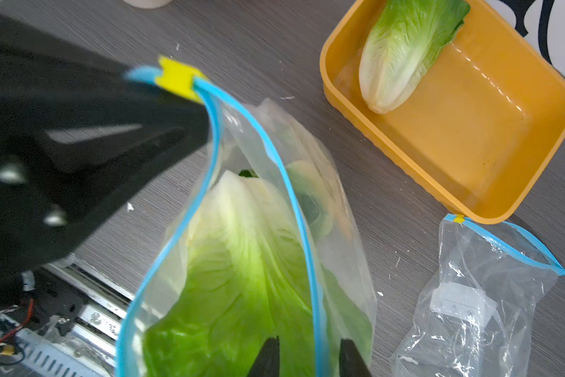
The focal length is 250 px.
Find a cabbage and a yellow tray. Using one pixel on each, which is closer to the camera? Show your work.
Cabbage: at (419, 22), depth ≈ 30.7 cm
Yellow tray: at (474, 136), depth ≈ 41.6 cm
Compare the depths: 30.7 < 41.6
Closer: cabbage
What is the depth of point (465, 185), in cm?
41.5
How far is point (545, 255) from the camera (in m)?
0.42
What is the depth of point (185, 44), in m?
0.39
